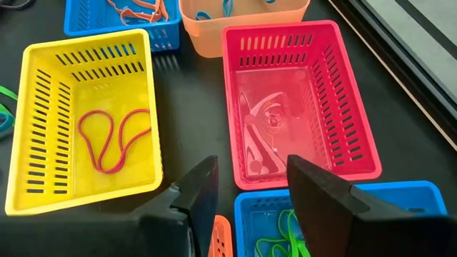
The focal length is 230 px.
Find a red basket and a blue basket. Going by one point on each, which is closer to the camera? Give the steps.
Red basket: pixel (296, 100), depth ≈ 25.6 cm
Blue basket: pixel (405, 195), depth ≈ 18.4 cm
Depths: 18.4 < 25.6
Closer: blue basket
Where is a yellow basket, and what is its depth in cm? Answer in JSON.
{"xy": [86, 117], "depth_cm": 24.7}
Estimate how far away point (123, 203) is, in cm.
22.4
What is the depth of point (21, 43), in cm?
28.4
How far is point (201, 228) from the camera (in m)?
0.072
